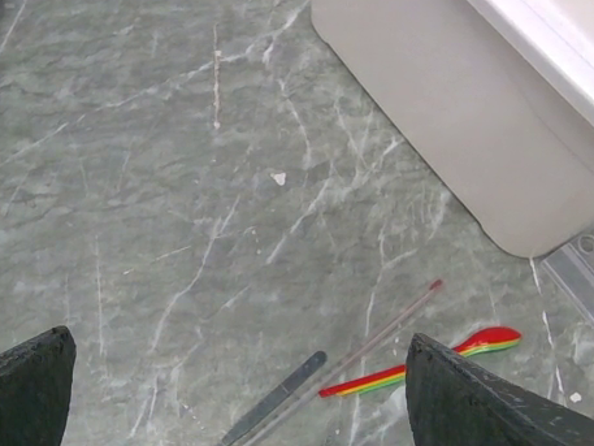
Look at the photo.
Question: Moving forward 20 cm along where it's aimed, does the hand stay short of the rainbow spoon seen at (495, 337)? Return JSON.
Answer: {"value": false}

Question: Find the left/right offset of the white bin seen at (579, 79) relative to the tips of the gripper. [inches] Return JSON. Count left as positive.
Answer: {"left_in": -5.7}

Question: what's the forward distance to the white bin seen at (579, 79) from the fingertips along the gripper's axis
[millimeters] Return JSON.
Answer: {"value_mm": 144}

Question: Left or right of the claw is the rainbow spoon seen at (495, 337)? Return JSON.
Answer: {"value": "right"}

